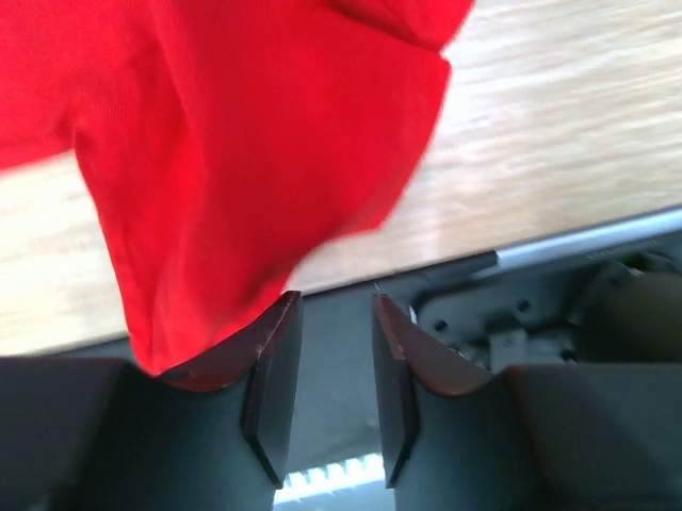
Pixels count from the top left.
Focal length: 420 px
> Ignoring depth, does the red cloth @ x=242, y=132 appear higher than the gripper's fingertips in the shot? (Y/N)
Y
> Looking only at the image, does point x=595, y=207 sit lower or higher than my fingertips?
Higher
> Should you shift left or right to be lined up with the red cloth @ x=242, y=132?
Left
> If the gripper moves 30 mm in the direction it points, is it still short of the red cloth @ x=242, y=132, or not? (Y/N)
Y
